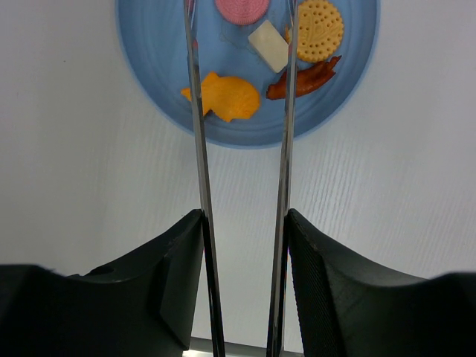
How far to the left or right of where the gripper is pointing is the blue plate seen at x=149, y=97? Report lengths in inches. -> Left: 2.9 inches.
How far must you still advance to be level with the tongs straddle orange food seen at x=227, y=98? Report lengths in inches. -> About 4.6 inches.
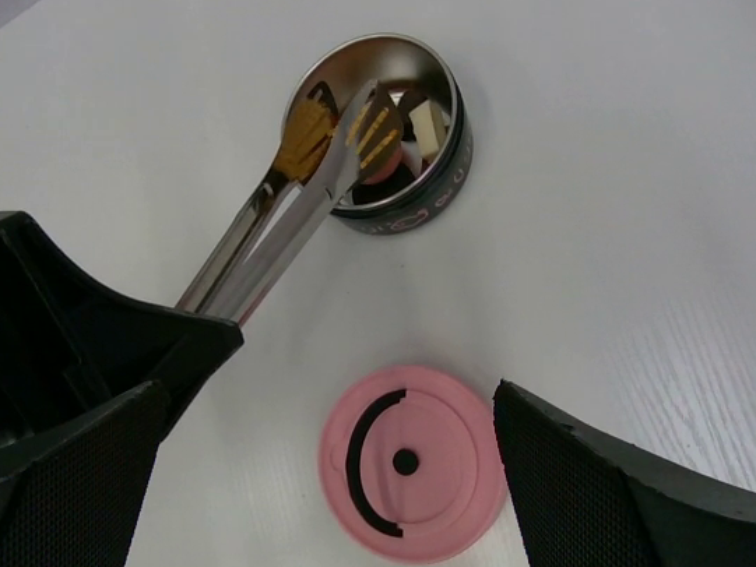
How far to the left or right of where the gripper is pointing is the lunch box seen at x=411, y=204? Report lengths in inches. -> Right: 2.0 inches.
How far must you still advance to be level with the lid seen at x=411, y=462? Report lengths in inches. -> About 2.7 inches.
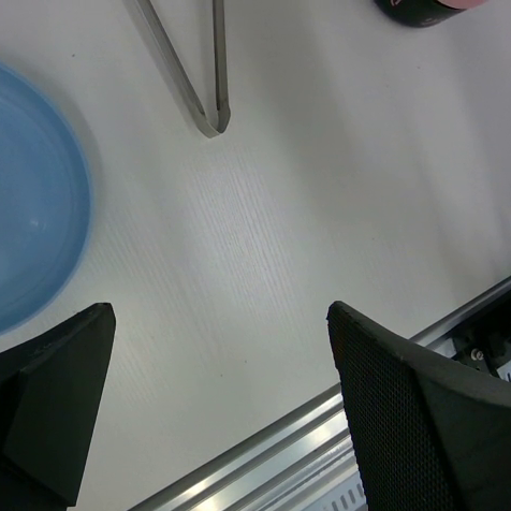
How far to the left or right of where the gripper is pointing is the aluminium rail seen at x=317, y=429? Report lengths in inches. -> Right: 3.9 inches.
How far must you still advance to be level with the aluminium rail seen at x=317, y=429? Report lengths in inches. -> About 2.2 inches.
